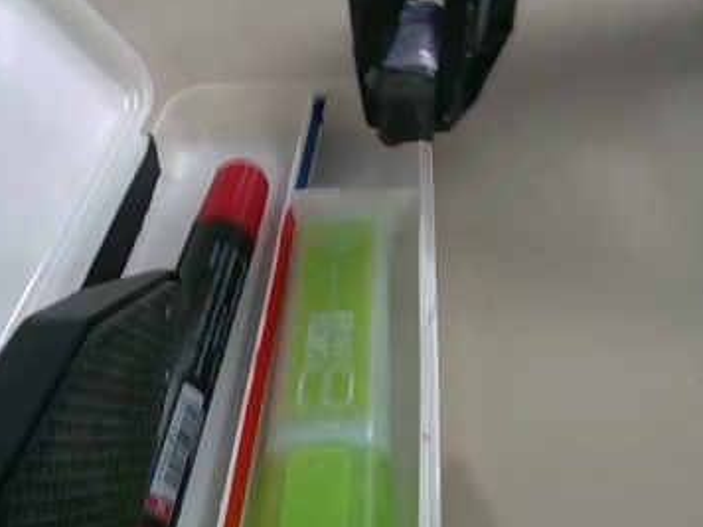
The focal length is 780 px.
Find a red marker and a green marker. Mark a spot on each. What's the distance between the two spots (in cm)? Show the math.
Red marker: pixel (216, 257), depth ≈ 19.7 cm
Green marker: pixel (320, 522), depth ≈ 14.8 cm
Offset across the image ≈ 5.9 cm
Depth offset = 19.7 - 14.8 = 4.9 cm
Total distance = sqrt(offset across the image^2 + depth offset^2) = sqrt(5.9^2 + 4.9^2) = 7.7 cm
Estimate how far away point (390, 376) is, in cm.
18.5
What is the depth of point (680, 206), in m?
0.225
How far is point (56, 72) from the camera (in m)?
0.227
